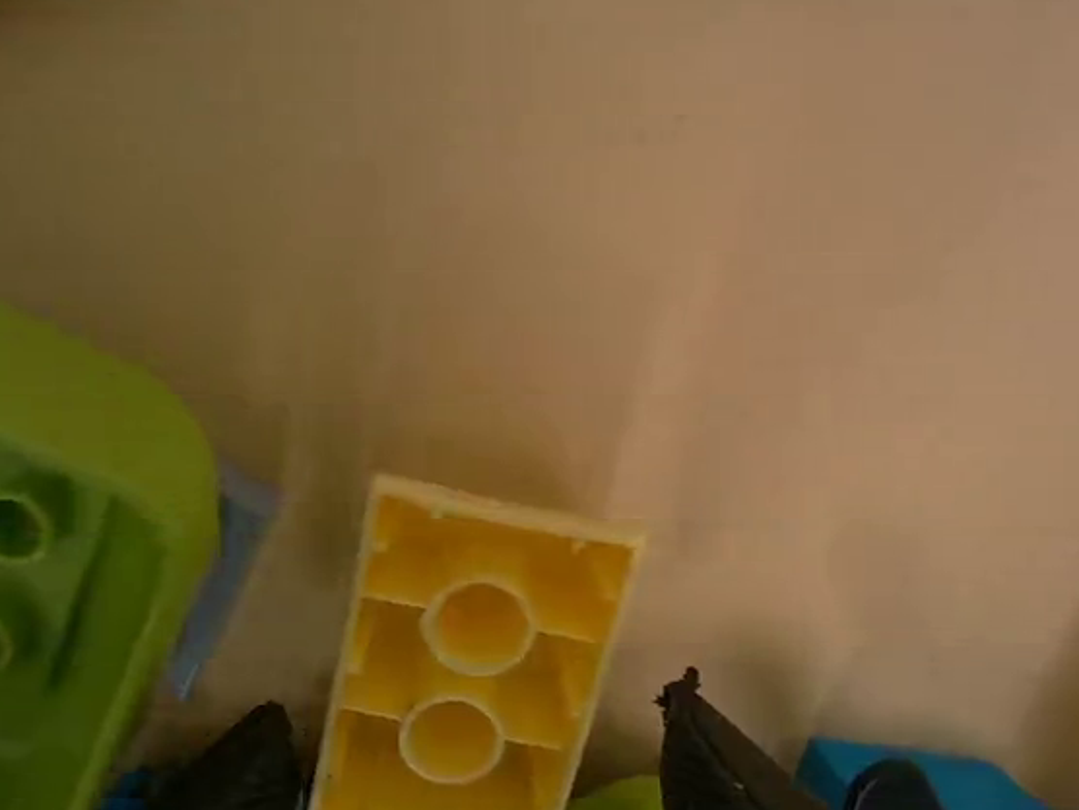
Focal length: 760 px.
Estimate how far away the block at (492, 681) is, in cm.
9.2
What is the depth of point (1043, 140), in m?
0.096
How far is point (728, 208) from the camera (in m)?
0.098
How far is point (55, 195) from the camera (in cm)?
9.8
